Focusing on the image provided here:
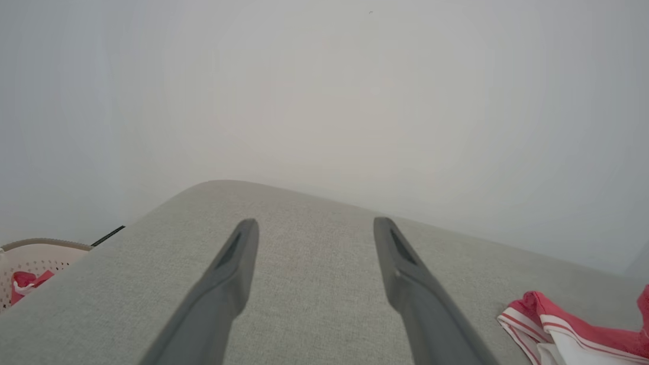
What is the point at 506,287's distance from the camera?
0.36 meters

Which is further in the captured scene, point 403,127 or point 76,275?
point 403,127

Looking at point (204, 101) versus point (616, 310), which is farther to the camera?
point (204, 101)

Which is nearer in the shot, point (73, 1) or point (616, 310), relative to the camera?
point (616, 310)

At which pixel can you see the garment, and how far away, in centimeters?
[594, 358], 25.6 centimeters

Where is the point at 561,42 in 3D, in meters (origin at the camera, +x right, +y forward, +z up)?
(0.416, 0.495, 0.246)

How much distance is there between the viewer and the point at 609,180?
1.952 ft

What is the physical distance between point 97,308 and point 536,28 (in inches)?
28.66

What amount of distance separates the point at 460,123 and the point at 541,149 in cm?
17.4

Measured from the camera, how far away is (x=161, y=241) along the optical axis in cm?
35.7

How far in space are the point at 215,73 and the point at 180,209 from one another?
341 millimetres

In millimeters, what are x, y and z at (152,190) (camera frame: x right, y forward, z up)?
(-469, 788, -22)

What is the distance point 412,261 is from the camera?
81mm

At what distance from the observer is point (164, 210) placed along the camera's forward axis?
1.397ft

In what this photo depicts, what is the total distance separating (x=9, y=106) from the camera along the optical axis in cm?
50.8

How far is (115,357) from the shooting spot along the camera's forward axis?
23.0 centimetres

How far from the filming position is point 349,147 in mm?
646

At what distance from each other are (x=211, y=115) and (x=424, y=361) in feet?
2.28
